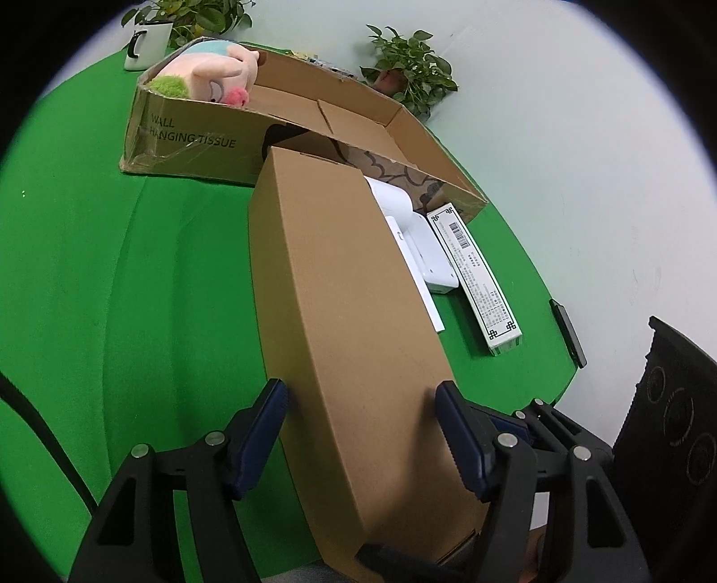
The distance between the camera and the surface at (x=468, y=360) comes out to 25.6 centimeters.
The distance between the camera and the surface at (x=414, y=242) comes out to 27.0 centimeters.
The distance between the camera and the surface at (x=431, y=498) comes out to 9.2 centimeters.
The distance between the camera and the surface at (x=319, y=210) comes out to 15.1 centimeters.
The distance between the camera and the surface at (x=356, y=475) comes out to 8.6 centimeters.
